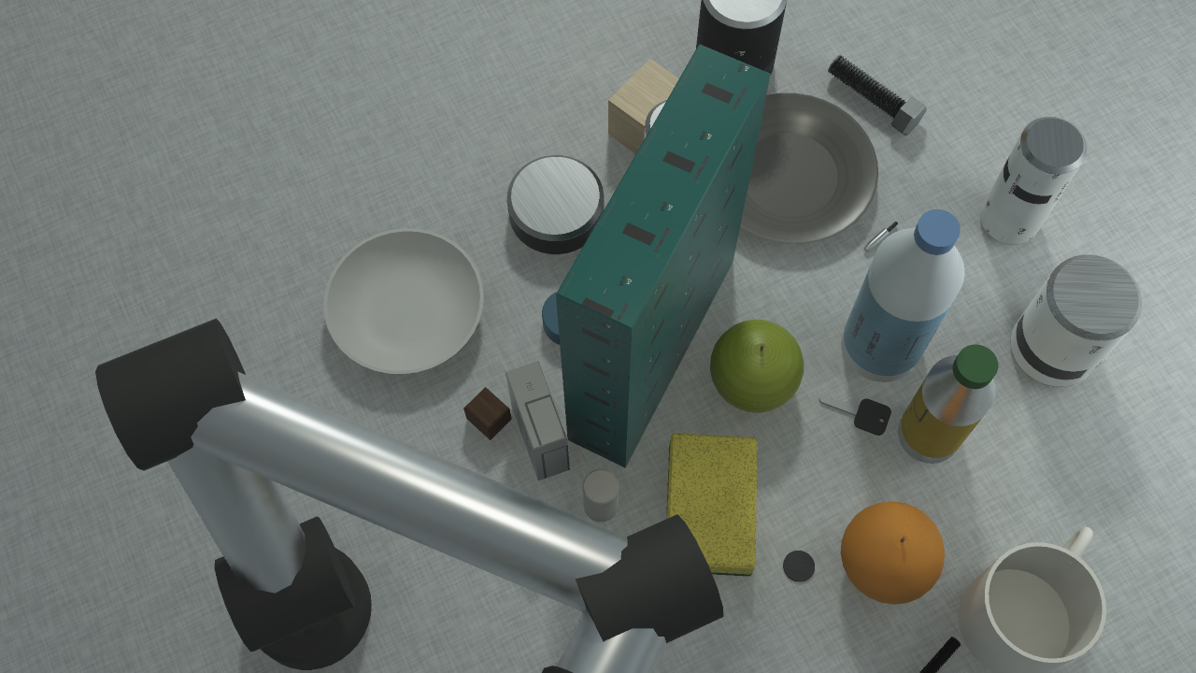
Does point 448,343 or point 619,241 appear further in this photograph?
point 448,343

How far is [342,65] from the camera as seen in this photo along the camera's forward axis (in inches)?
49.86

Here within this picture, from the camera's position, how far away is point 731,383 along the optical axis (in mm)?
1082

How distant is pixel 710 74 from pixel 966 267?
38.3 centimetres

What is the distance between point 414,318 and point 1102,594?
59.3cm

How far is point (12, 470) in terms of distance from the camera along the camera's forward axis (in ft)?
3.65

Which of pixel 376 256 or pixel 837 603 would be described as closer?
pixel 837 603

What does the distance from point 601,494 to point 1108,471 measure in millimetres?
424

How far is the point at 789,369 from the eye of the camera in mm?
1078

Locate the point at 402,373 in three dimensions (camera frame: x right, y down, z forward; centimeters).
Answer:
(-16.3, 3.1, 111.9)

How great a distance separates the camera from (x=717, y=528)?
106.2 centimetres

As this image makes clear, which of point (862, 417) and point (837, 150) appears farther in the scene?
point (837, 150)

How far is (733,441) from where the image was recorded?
1090 mm

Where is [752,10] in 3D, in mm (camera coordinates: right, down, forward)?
(133, -280, 1156)

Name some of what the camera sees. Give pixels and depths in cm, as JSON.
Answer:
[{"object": "box", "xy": [658, 254], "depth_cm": 86.1}, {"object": "sponge", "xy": [716, 497], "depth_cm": 107.1}]

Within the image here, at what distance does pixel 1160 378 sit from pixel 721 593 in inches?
16.56

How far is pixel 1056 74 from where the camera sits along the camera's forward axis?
125.9cm

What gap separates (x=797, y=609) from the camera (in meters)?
1.07
